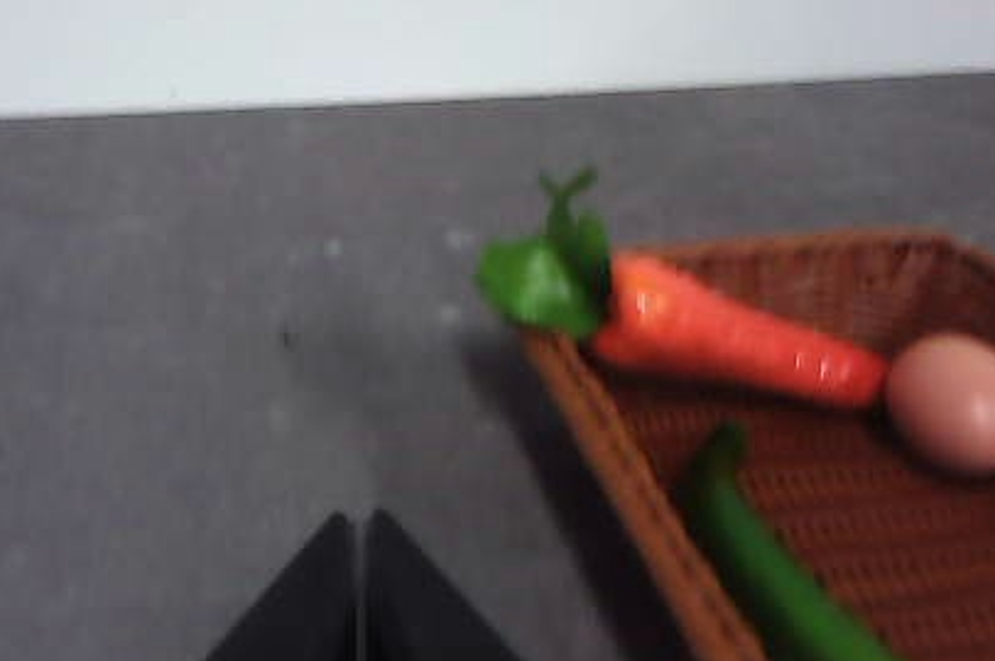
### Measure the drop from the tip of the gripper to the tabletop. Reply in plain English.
I'd estimate 18.7cm.

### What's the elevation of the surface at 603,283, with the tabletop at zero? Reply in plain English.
It's 7.2cm up.

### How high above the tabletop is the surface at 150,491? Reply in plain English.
Its height is 0.0cm.

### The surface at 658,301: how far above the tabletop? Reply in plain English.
It's 7.0cm up.

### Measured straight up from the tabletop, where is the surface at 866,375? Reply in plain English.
Its height is 3.5cm.

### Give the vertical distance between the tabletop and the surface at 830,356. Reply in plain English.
It's 4.2cm up.

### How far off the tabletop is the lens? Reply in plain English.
The camera is at 27.5cm.

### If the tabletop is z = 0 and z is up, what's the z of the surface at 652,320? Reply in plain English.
Its height is 6.5cm.

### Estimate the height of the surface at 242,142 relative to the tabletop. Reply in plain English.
Its height is 0.0cm.

